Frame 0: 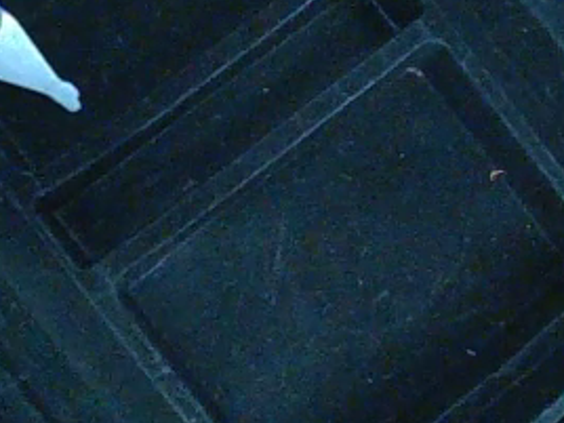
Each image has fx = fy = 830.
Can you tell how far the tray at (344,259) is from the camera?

Approximately 20.0 centimeters

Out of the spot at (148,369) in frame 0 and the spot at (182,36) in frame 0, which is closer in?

The spot at (148,369) in frame 0

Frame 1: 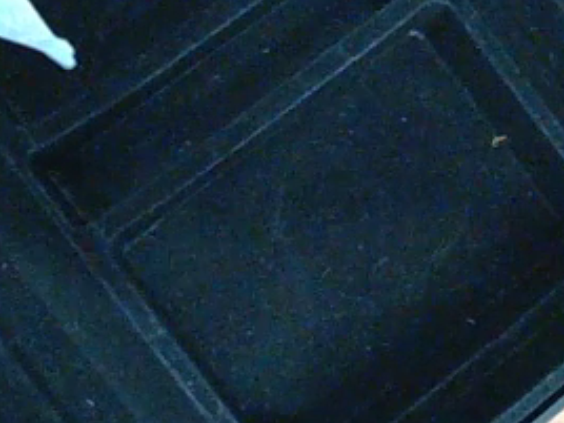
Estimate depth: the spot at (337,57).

Approximately 18.9 centimeters

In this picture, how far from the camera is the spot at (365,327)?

Approximately 19.4 centimeters

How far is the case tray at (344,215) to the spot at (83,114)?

Approximately 6.4 centimeters

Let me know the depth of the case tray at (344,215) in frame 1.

Approximately 19.6 centimeters

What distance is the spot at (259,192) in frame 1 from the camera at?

Approximately 19.4 centimeters

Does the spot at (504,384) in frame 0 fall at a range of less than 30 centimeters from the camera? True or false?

True

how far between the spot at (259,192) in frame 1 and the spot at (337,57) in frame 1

Approximately 3.6 centimeters

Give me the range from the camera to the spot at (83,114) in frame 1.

Approximately 17.7 centimeters

